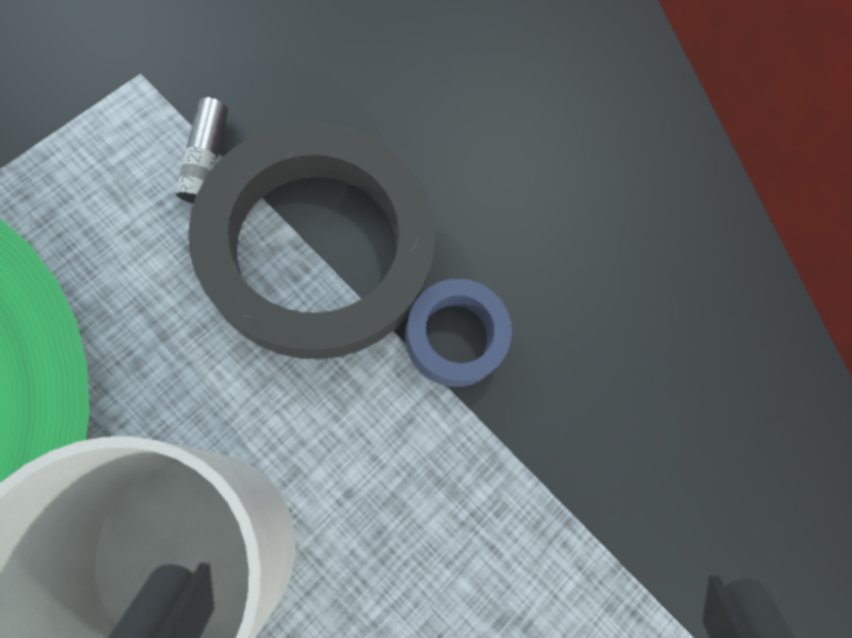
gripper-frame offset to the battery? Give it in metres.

The move is 0.125 metres to the left, 0.059 metres up and 0.230 metres forward.

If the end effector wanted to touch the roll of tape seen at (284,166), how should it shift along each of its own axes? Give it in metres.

0.086 metres to the left, 0.051 metres up and 0.228 metres forward, gripper frame.

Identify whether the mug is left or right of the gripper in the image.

Left, I think.

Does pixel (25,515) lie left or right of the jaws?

Left, that's it.

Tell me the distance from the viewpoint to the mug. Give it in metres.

About 0.282 metres from the camera.

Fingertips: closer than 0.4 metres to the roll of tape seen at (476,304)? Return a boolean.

True

